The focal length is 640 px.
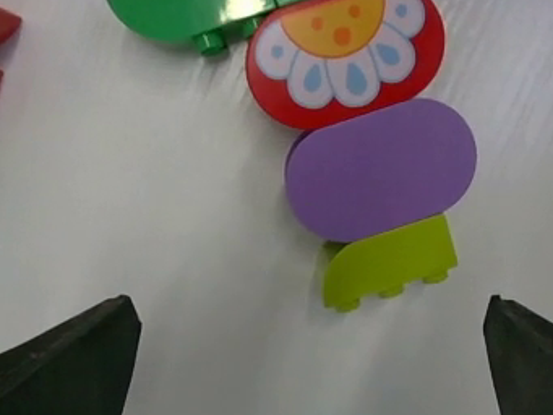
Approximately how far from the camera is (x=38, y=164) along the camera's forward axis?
0.233m

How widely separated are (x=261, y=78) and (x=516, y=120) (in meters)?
0.098

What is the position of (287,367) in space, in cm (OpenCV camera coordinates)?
(0.5, 6.2, 24.5)

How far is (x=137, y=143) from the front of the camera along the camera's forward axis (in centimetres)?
23.2

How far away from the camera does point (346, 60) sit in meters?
0.197

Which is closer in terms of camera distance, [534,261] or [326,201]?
[326,201]

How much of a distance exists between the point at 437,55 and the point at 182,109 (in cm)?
9.0

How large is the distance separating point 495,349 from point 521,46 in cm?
13.2

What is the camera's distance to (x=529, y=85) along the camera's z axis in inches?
8.96

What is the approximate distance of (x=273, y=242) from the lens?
23.7 cm

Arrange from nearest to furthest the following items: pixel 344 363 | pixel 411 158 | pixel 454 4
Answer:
pixel 411 158 → pixel 454 4 → pixel 344 363

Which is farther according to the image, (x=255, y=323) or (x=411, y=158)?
(x=255, y=323)

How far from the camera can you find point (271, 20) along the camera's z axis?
0.642 feet

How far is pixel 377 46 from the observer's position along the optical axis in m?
0.197

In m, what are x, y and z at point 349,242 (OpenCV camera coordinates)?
(0.024, 0.012, 0.208)

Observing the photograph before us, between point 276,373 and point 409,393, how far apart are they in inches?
2.11

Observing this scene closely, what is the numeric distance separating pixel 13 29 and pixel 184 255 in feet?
0.312

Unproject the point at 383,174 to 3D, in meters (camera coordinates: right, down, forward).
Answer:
(0.035, -0.011, 0.203)

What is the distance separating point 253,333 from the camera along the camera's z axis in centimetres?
24.3

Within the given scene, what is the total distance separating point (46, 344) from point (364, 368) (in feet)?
0.506

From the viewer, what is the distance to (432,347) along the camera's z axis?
0.798ft

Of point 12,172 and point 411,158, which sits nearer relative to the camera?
point 411,158

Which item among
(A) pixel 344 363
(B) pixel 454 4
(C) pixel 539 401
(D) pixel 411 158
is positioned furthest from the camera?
(A) pixel 344 363
